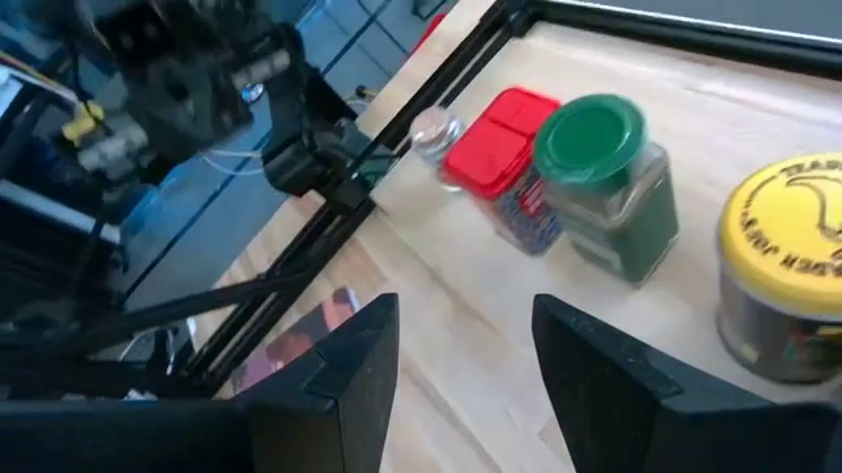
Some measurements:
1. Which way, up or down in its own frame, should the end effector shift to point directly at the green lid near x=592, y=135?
up
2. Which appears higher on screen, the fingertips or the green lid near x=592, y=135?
the green lid near x=592, y=135
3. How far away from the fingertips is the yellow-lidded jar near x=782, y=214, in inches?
around 3.9 in
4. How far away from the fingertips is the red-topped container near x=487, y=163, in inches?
around 5.6 in
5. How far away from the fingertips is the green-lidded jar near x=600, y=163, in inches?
around 3.9 in
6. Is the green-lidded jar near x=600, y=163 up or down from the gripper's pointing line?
up
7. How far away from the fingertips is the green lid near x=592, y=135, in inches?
around 4.3 in
